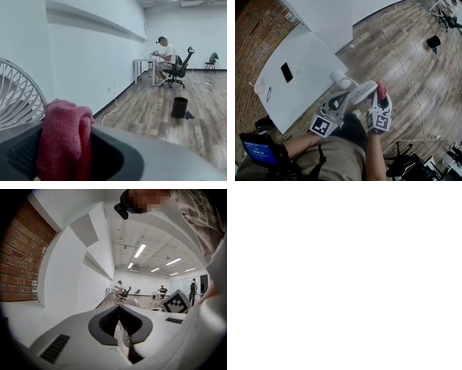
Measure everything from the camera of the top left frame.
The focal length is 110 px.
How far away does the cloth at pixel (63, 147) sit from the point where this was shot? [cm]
7.2 cm
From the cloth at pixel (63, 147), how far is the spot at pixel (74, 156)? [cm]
1.1 cm
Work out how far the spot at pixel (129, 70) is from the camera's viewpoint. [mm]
2896 mm
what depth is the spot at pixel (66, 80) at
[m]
1.027 m
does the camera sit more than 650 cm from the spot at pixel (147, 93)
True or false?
False
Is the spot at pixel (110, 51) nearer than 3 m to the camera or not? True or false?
True
